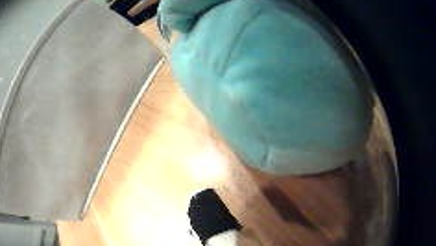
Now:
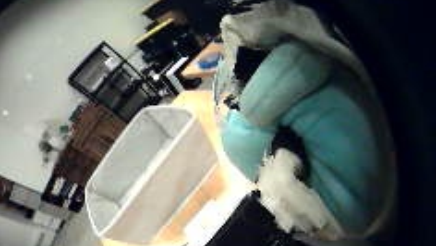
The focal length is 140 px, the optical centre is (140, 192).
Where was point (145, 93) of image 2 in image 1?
hidden
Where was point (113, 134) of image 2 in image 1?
hidden
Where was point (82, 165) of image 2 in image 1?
hidden
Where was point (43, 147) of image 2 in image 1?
hidden
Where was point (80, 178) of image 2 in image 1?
hidden
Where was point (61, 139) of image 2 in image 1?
hidden
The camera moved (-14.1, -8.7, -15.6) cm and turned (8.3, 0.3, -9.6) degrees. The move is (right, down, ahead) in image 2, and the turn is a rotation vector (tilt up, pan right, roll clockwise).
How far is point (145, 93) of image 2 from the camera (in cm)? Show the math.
Same point in image 1: hidden, so can't triangulate
Depth ~ 246.6 cm
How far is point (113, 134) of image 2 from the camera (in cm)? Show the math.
Same point in image 1: hidden, so can't triangulate
Depth ~ 227.1 cm
